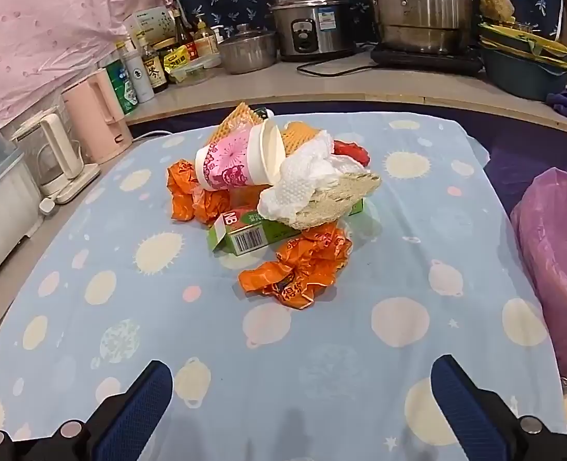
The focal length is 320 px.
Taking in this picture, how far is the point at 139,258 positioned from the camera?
356mm

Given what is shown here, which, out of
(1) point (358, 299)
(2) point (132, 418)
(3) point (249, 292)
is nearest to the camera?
(2) point (132, 418)

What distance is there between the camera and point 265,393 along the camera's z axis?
0.214m

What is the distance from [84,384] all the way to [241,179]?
25.7 cm

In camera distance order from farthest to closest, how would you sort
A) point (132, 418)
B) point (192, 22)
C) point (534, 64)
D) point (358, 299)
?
point (192, 22)
point (534, 64)
point (358, 299)
point (132, 418)

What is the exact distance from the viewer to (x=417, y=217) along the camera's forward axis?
0.326 meters

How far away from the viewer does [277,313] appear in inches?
10.56

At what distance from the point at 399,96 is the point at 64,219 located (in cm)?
72.2

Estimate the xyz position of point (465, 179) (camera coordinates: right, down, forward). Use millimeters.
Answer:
(239, -73, 369)

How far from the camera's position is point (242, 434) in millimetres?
192

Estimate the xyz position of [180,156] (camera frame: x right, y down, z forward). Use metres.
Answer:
(-0.188, -0.138, 0.553)

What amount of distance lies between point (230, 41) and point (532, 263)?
3.092 feet

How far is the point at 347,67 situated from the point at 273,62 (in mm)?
275

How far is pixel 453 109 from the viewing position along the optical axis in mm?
518

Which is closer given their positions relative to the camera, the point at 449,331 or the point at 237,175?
the point at 449,331

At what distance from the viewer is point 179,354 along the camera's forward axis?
0.824ft

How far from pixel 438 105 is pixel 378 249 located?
394 mm

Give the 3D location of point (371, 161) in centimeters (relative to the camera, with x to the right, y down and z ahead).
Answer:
(11.9, -9.6, 42.0)

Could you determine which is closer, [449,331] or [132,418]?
[132,418]

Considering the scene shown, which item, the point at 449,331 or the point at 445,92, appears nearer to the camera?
the point at 449,331

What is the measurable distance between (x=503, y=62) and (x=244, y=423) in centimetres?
76.5

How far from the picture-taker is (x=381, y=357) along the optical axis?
8.64 inches

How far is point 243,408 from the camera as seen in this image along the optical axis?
8.15 inches
